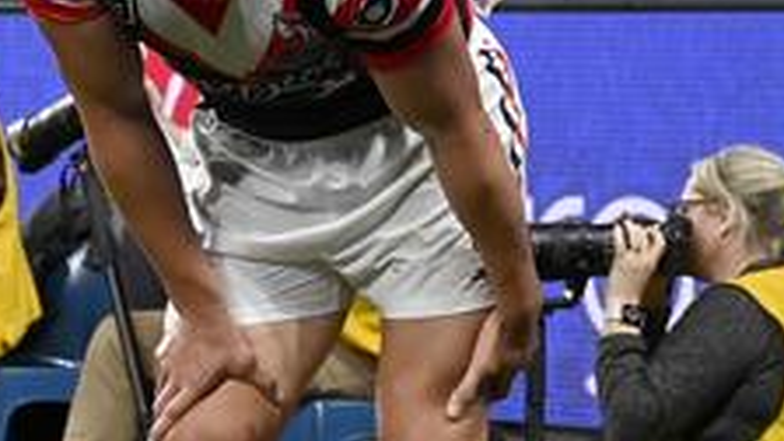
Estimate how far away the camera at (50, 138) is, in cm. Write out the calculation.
Edge pixels: (10, 154), (80, 117)
Real size ~ 18.0 cm
Apparent size = sqrt((80 - 10)**2 + (154 - 117)**2) = 79 px
Focal length ~ 3780 px
Depth = focal length * real size / apparent size = 3780 * 18.0 / 79 = 861.3 cm
